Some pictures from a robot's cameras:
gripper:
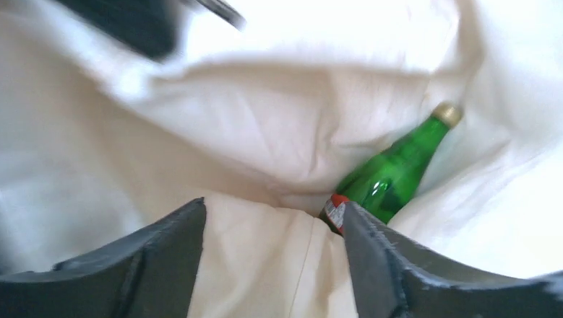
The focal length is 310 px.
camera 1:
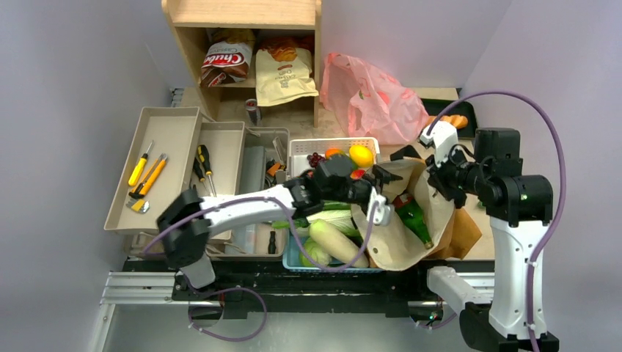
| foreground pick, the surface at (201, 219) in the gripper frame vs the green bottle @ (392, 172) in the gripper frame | The surface at (201, 219) in the gripper frame |
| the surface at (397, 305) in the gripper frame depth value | 3.0 in |
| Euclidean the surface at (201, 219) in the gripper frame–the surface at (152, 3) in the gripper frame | 3.5 in |
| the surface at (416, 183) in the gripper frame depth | 13.8 in |
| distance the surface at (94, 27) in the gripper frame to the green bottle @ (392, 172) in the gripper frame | 12.5 in |
